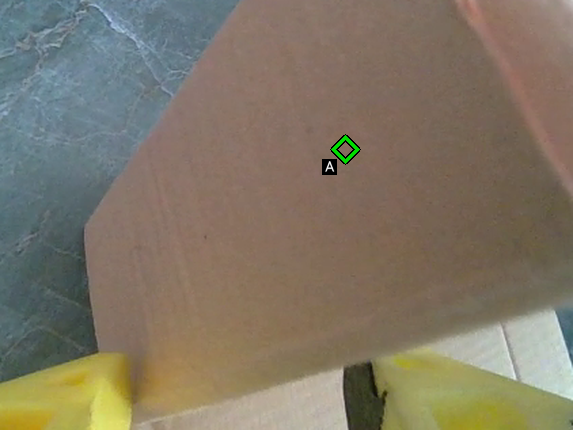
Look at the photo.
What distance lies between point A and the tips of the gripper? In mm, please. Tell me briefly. The fingertips are 53 mm from point A.
